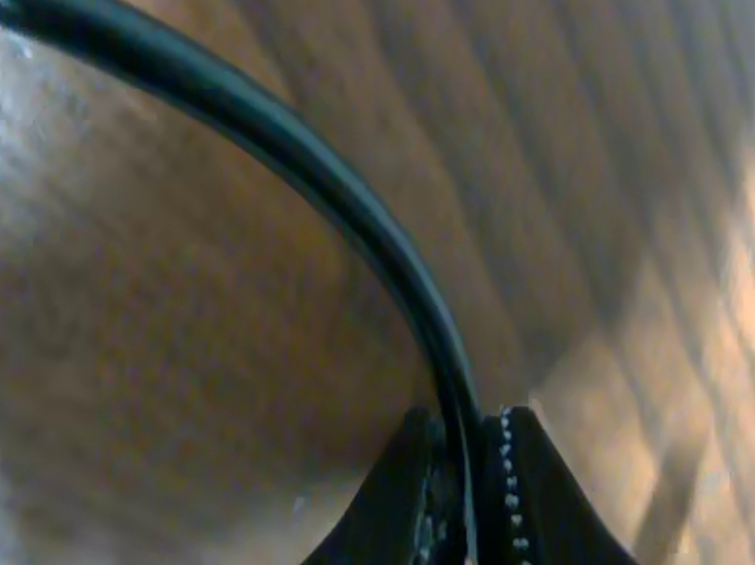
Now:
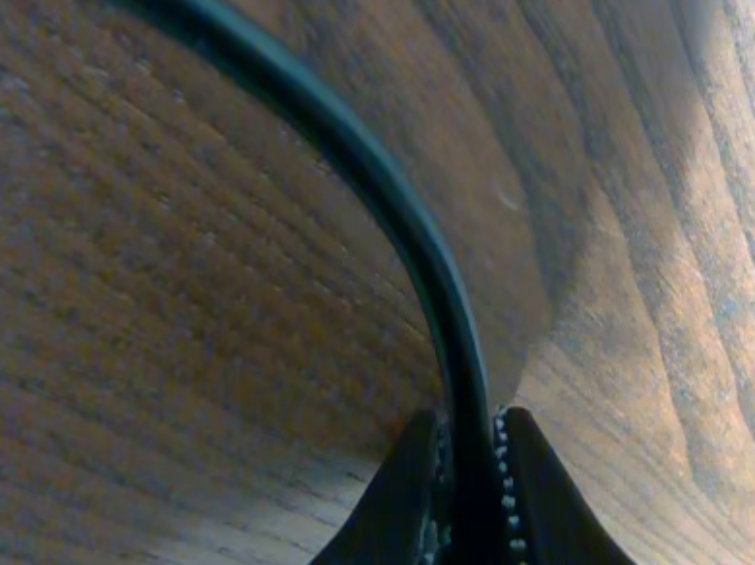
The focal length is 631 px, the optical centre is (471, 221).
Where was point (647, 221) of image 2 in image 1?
[489, 172]
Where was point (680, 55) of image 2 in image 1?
out of view
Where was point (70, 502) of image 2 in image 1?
out of view
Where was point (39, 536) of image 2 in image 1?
out of view
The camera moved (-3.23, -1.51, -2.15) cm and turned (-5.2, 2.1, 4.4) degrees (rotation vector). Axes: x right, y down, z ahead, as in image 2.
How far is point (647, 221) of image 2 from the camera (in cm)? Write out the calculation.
In image 1: (489, 172)
Lens distortion: small
Without the rotation = (489, 172) rotated by (5.2, -2.1, -4.4) degrees = (460, 114)
Disparity in x = 460 - 647 = -187 px
Pixels from centre = 460 - 471 = -11 px
Depth = (focal length · move right - pixels from centre · move ahead) / disparity = (631 · (-3.23) - (-11) · (-2.15)) / (-187) = (-2038.13 - 23.65) / (-187) = -2061.78 / (-187) = 11.0 cm
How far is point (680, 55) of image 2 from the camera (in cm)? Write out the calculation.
In image 1: out of view, so can't triangulate
Depth by eye ≈ 10.0 cm
